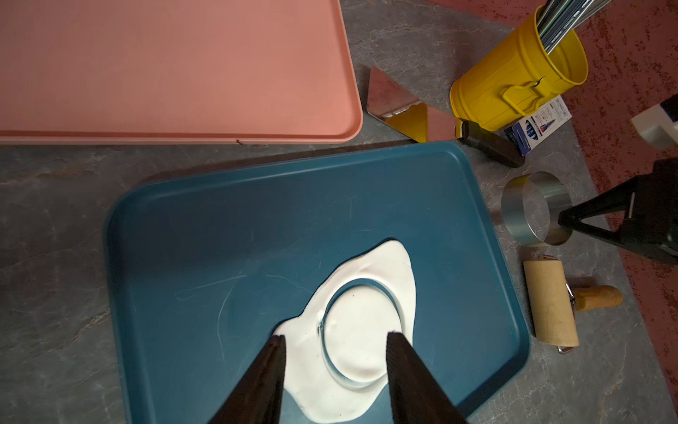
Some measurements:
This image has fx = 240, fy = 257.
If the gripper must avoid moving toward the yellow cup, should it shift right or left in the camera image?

Left.

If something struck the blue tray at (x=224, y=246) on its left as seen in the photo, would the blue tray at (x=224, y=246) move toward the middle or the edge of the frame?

The middle.

